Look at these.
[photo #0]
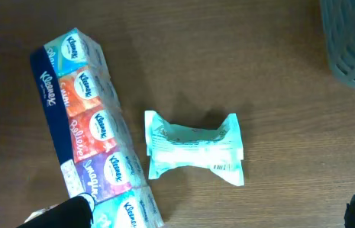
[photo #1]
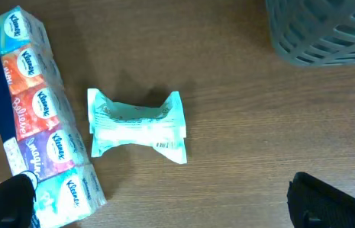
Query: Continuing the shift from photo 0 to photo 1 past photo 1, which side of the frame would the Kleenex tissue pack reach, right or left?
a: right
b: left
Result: b: left
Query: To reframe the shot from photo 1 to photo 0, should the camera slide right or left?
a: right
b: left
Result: b: left
